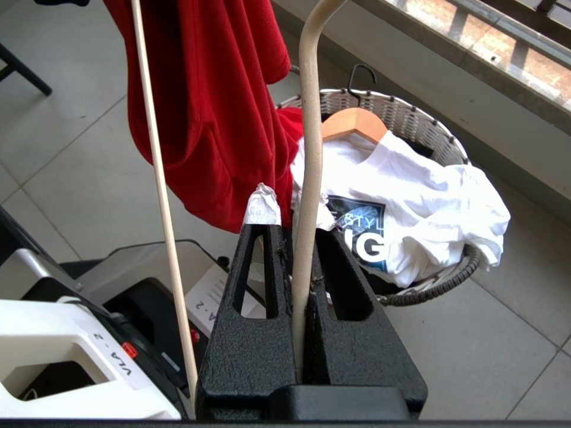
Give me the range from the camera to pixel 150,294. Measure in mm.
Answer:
655 millimetres
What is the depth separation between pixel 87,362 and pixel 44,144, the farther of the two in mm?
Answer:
664 millimetres
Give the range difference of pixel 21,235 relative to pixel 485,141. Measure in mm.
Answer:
-442 millimetres
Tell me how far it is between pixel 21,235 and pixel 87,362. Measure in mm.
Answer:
196 millimetres
